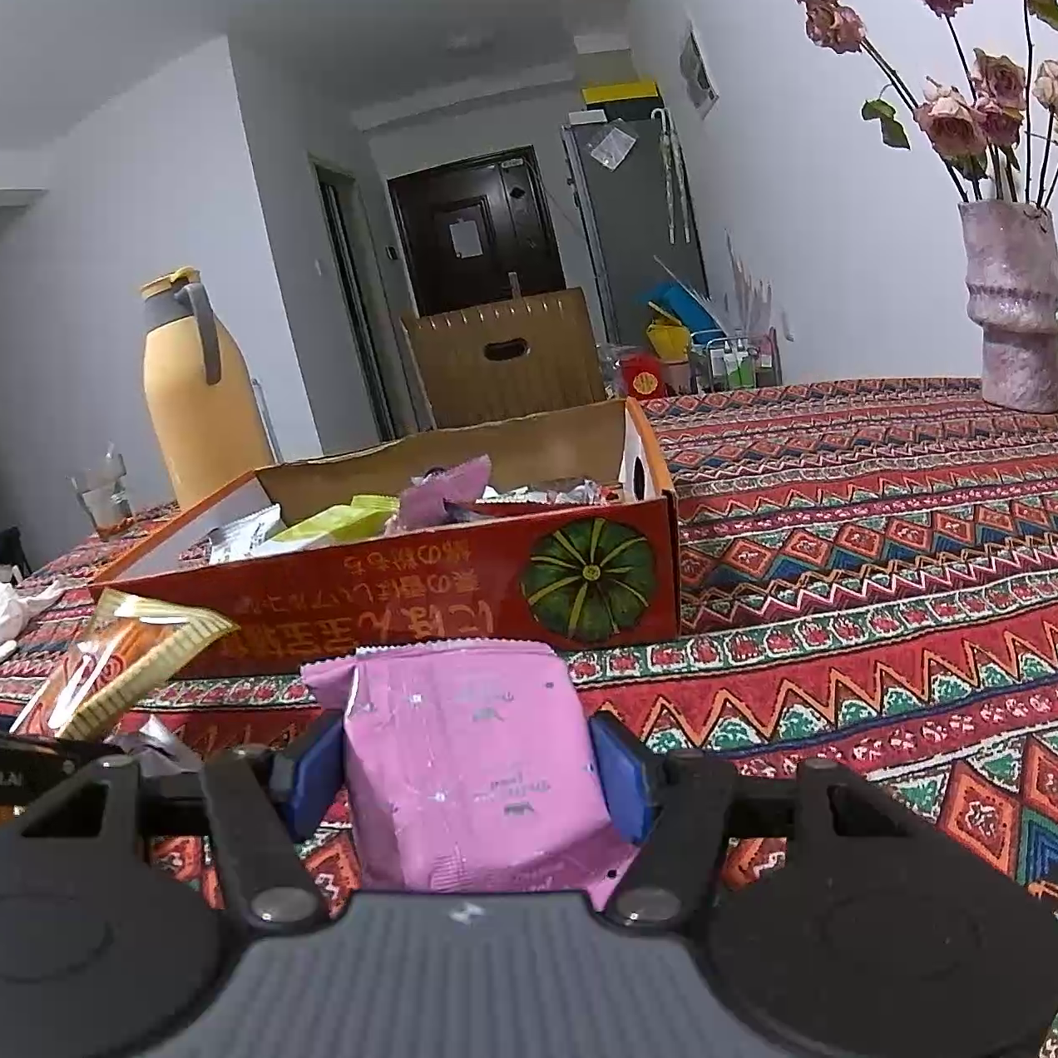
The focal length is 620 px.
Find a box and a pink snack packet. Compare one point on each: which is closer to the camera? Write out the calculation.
Box: pixel (433, 592), depth ~ 27.6 cm
Pink snack packet: pixel (467, 766), depth ~ 12.2 cm
Depths: 12.2 < 27.6
Closer: pink snack packet
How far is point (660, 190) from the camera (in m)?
2.513
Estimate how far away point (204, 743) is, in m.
0.273
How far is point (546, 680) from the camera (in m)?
0.142
